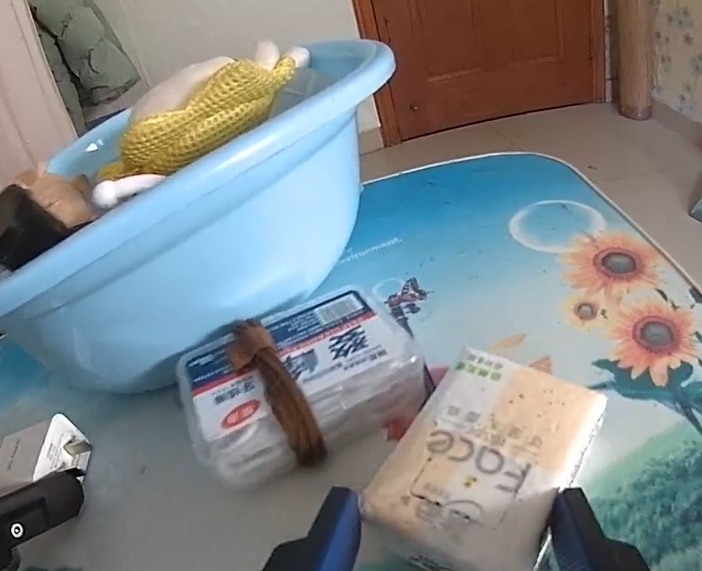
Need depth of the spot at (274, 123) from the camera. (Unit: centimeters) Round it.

About 14 centimeters

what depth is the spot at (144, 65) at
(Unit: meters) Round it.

About 1.39 meters

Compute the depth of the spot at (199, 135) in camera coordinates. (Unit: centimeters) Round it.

About 21 centimeters

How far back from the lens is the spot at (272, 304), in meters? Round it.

About 0.19 meters

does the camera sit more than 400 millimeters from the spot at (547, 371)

No

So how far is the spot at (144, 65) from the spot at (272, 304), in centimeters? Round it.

About 155 centimeters

